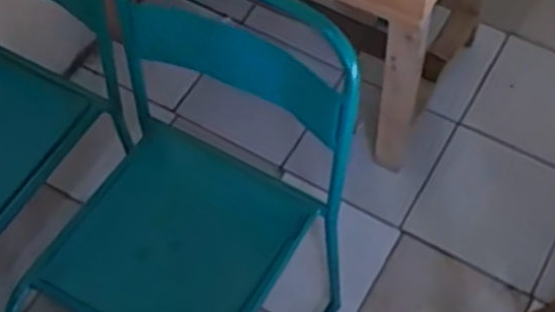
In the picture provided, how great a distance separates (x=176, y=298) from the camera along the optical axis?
119.9 cm

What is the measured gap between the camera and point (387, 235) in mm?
1658

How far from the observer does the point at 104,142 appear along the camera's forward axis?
182.4cm

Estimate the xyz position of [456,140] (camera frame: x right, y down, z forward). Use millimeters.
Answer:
(417, -35, 1800)

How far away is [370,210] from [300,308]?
10.76 inches

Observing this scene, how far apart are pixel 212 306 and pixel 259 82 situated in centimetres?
34.5

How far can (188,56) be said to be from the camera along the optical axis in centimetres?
121.9

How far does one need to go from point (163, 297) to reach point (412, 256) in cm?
63.2

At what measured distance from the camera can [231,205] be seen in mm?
1264

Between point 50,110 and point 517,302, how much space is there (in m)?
0.980

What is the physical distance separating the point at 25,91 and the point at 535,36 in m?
1.244

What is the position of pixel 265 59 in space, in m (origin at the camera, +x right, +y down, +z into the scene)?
(-0.017, -0.143, 1.152)

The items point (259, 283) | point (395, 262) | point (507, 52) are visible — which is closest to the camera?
point (259, 283)

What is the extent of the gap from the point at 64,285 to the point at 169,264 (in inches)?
6.45

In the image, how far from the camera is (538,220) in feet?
5.514

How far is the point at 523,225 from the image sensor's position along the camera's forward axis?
168.2cm

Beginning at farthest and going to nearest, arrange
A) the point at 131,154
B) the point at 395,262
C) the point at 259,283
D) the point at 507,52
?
the point at 507,52 → the point at 395,262 → the point at 131,154 → the point at 259,283

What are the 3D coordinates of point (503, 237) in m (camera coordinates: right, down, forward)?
(0.489, 0.176, 1.678)

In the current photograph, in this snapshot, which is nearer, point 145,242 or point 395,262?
point 145,242

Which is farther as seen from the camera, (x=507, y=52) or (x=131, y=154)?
(x=507, y=52)

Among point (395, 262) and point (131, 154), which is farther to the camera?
point (395, 262)

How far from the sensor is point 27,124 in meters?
1.409

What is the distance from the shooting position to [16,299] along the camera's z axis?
1199mm
